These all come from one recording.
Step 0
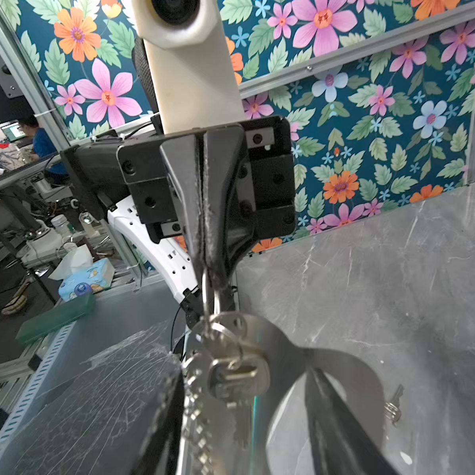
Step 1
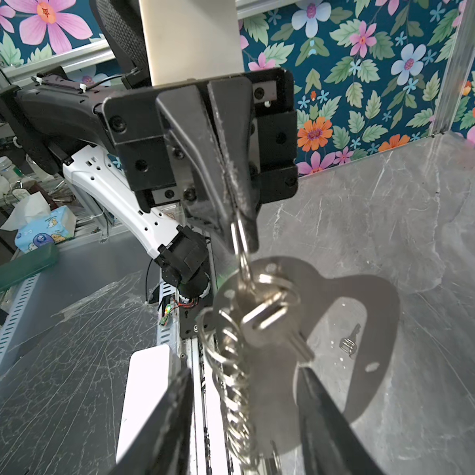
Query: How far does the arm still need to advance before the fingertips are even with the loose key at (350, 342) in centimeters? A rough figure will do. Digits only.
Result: 25
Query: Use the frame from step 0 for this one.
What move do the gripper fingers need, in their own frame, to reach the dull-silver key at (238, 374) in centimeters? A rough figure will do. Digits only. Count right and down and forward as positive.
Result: (+0, -1, -1)
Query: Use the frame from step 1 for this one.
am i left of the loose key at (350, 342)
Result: yes
